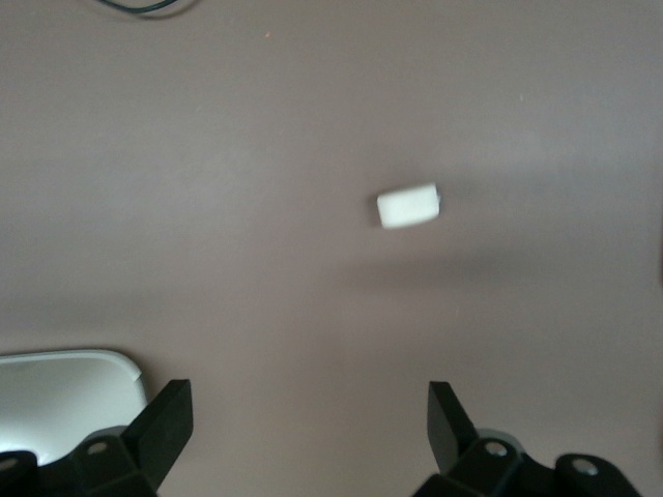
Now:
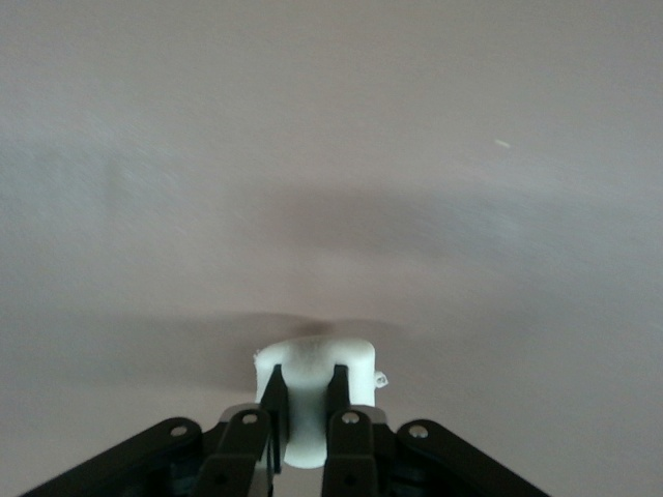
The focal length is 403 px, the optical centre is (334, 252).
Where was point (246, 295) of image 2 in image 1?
[413, 188]
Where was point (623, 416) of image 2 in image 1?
[605, 222]
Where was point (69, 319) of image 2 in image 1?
[341, 211]
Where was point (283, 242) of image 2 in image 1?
[426, 162]
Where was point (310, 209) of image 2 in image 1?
[436, 145]
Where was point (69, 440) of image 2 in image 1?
[346, 266]
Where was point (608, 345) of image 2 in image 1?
[591, 186]
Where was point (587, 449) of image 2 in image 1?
[589, 242]
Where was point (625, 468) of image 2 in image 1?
[611, 249]
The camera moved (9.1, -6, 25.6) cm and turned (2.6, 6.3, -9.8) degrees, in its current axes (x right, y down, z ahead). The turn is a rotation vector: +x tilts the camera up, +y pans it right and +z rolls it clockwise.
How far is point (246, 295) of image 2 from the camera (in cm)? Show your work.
Same point in image 1: (413, 188)
Lens distortion: small
Corrected for the turn = (413, 188) rotated by (-2.6, -6.3, 9.8) degrees = (376, 218)
Disparity in x = 376 - 246 = 130 px
Pixels from centre = 376 - 334 = 42 px
Depth = (focal length * move right - pixels from centre * move ahead) / disparity = (403 * 9.1 - 42 * 25.6) / 130 = (3667.3 - 1075.2) / 130 = 2592.1 / 130 = 19.9 cm
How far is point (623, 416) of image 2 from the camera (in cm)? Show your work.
Same point in image 1: (605, 222)
Lens distortion: small
Corrected for the turn = (605, 222) rotated by (-2.6, -6.3, 9.8) degrees = (545, 282)
Disparity in y = 282 - 416 = -134 px
Pixels from centre = 282 - 252 = 30 px
Depth = (focal length * move down - pixels from centre * move ahead) / disparity = (403 * (-6) - 30 * 25.6) / (-134) = (-2418 - 768) / (-134) = -3186 / (-134) = 23.8 cm
